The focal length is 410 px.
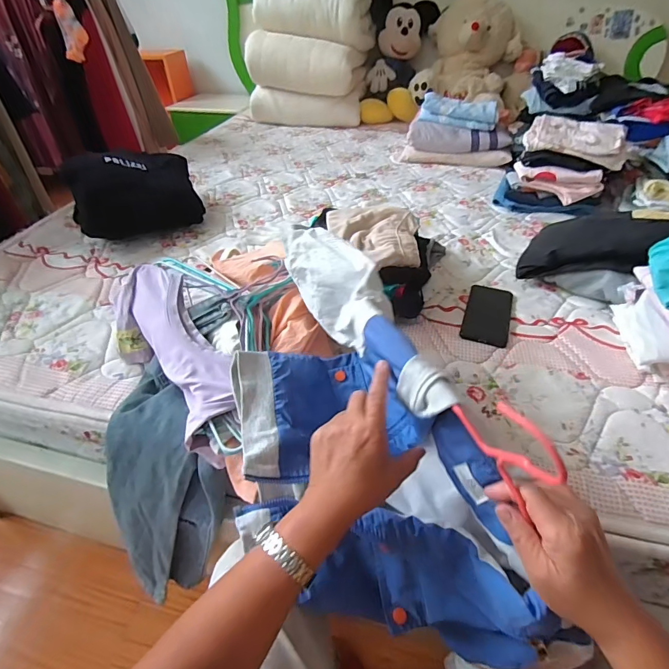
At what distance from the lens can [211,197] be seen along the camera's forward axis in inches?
44.12

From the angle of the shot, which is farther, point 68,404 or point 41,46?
point 41,46

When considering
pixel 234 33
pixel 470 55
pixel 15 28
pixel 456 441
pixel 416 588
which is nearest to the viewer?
pixel 456 441

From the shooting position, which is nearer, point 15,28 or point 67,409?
point 67,409

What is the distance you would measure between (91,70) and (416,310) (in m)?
1.295

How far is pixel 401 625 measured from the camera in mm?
467

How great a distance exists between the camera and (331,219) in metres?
0.795

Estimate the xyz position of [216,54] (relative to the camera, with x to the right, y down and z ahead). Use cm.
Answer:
(-61.0, -145.4, 207.2)

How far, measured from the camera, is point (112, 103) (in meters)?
1.327

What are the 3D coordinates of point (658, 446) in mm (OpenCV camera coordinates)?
(440, 150, 560)

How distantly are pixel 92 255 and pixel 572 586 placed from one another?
0.961 metres

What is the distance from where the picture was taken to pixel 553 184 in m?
1.024

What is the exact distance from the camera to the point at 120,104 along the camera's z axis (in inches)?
53.01

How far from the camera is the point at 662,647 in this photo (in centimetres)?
31.7

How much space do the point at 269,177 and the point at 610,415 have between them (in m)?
1.076

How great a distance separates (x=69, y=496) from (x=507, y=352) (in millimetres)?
906

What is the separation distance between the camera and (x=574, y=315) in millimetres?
752

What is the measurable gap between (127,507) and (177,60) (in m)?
2.069

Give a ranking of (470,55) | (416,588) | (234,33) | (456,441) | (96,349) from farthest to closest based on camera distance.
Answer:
(234,33) → (470,55) → (96,349) → (416,588) → (456,441)

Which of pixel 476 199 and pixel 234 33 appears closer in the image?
pixel 476 199

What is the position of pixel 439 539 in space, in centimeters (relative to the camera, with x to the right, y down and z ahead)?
(11.0, 21.3, 43.4)

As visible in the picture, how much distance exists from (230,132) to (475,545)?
1.623 metres

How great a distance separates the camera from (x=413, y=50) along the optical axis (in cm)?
173.6
